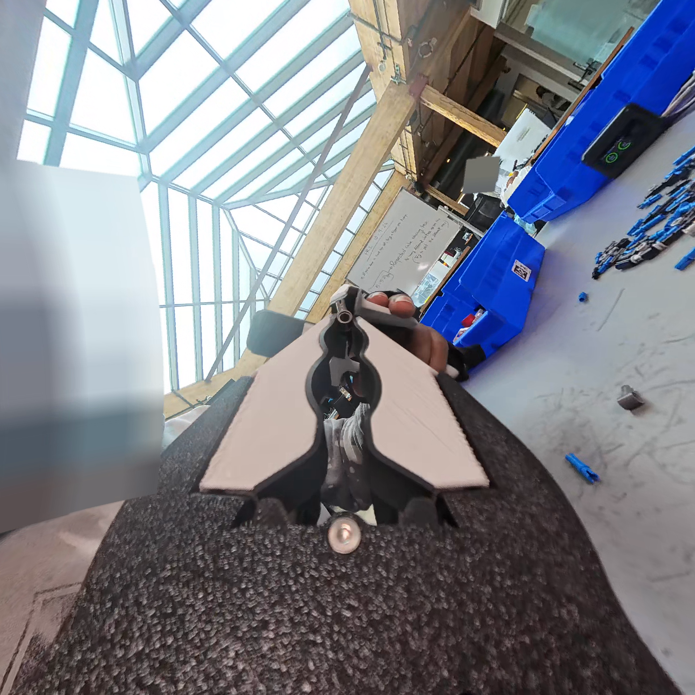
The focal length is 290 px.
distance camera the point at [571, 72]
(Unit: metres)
about 4.582m
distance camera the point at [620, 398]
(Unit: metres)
about 0.161m
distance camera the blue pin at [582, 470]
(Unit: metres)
about 0.154m
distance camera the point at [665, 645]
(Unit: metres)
about 0.093m
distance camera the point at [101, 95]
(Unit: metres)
about 3.242m
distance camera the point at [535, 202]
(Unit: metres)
about 0.662m
